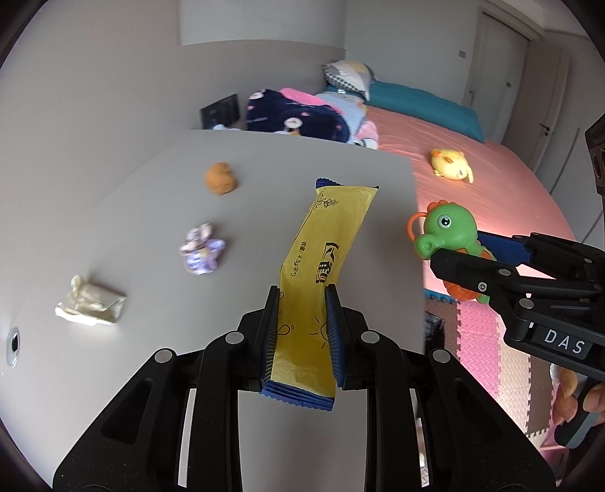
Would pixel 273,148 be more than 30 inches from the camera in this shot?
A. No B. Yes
A.
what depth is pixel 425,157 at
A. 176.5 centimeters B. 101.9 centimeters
B.
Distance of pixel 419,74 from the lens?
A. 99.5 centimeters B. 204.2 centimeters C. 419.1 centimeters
B.
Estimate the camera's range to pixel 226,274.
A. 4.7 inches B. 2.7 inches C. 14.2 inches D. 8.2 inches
D.
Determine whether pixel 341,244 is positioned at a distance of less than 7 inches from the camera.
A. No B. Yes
B.
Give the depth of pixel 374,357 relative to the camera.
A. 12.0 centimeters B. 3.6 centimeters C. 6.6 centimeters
C.
